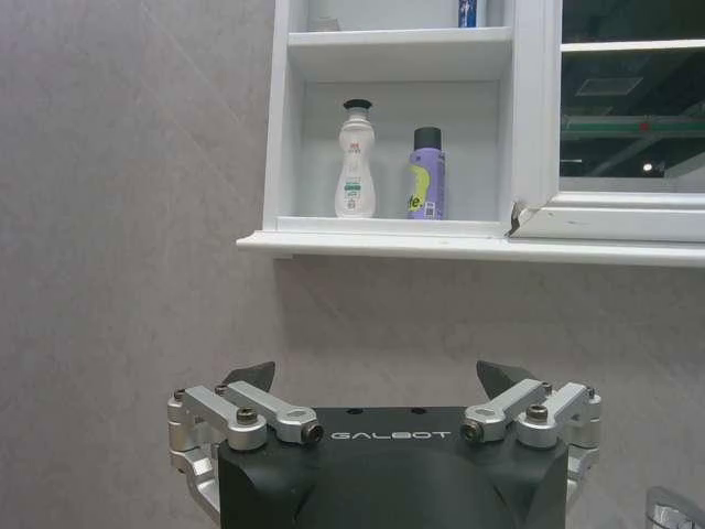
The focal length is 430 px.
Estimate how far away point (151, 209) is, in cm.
62.3
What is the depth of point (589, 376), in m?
0.53
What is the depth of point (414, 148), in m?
0.54
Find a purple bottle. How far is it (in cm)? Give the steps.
Position in the image: (426, 203)
Opposite edges: (411, 173), (444, 173)
Size in pixels = 444 - 411 = 33 px
Real size ≈ 4.0 cm
Distance from the camera = focal length × real size / size in pixels = 430 × 4.0 / 33 = 52.1 cm
